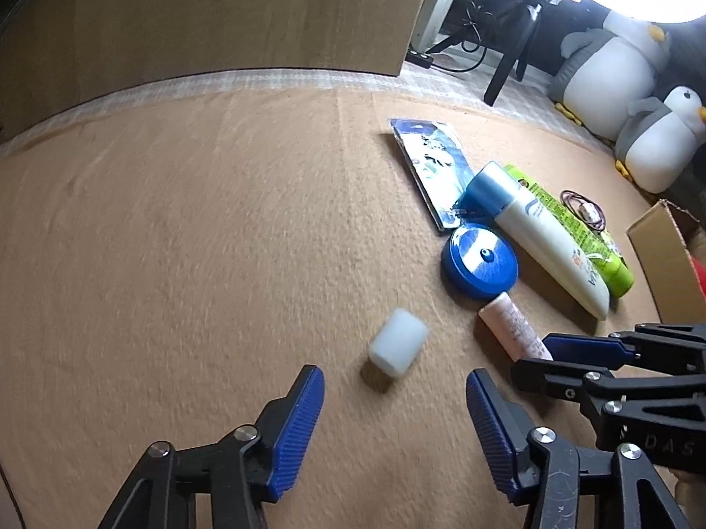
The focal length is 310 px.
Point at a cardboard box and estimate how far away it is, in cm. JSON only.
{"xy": [663, 247], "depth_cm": 24.5}
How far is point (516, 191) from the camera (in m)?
0.20
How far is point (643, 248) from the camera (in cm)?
27.3
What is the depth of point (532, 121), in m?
0.34
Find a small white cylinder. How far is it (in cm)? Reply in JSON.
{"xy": [397, 342], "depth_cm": 14.8}
